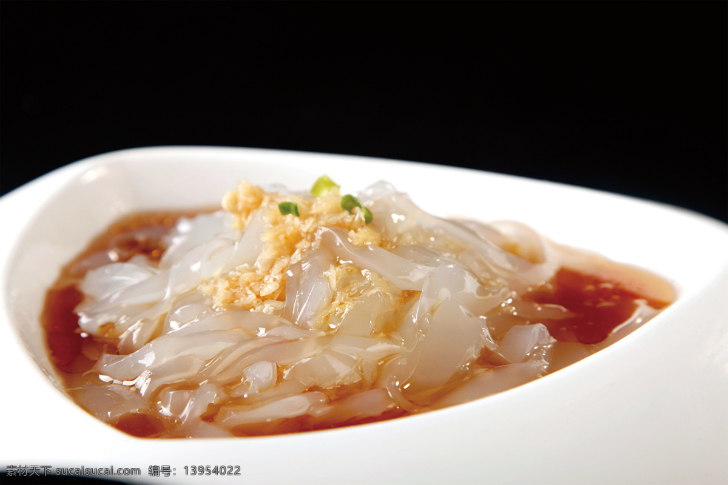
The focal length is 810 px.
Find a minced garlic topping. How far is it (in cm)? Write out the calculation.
Pixel: (279, 243)
Endpoints: (212, 296), (341, 195)
Size in the image = √((341 - 212)² + (296 - 195)²) = 164 px
Actual size ≈ 4.2 cm
Depth = focal length · actual size / size in the image = 810 · 4.2 / 164 = 20.7 cm
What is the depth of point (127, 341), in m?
0.213
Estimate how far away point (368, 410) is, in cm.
18.6
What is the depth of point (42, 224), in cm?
25.6
